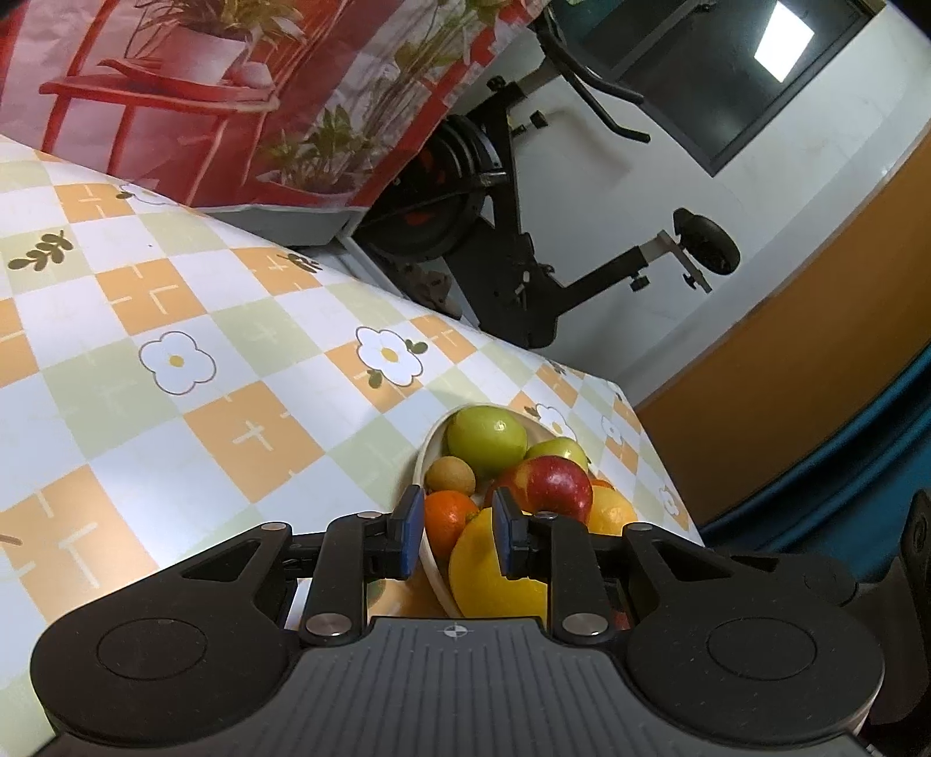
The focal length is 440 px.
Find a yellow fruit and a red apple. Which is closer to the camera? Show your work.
Yellow fruit: pixel (483, 592), depth: about 16.4 cm
Red apple: pixel (547, 482), depth: about 21.8 cm
Comparison: 16.4 < 21.8
Closer to the camera: yellow fruit
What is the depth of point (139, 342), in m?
0.180
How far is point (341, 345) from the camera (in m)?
0.286
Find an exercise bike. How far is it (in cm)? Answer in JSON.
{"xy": [428, 216], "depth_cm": 120.4}
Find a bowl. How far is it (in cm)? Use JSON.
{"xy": [434, 448], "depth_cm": 24.6}
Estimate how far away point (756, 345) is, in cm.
69.6
